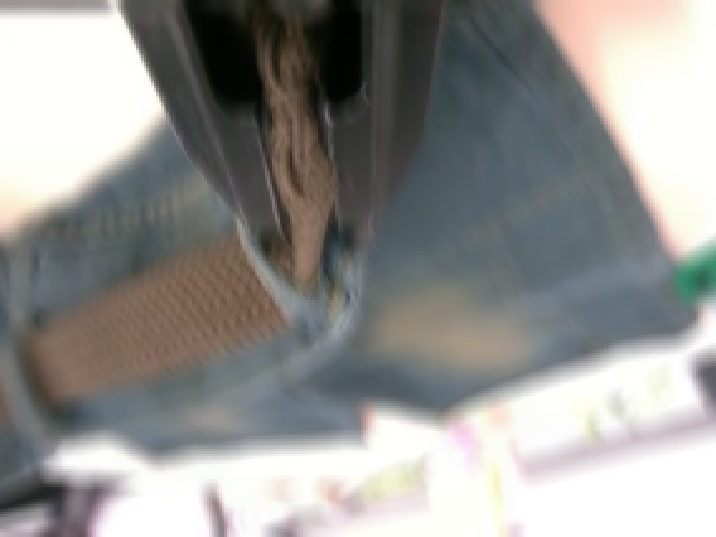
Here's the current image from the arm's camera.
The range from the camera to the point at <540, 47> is 6.1in.
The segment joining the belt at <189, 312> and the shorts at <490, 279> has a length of 7.7in.
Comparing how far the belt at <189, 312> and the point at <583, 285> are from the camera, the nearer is the belt at <189, 312>.
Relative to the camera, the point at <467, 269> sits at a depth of 10.3in.
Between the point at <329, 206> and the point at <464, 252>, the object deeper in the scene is the point at <464, 252>.
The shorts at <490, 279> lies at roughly 10.6in from the camera.
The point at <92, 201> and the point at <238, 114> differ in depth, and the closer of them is the point at <238, 114>.
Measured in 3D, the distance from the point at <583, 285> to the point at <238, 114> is 10.8in.
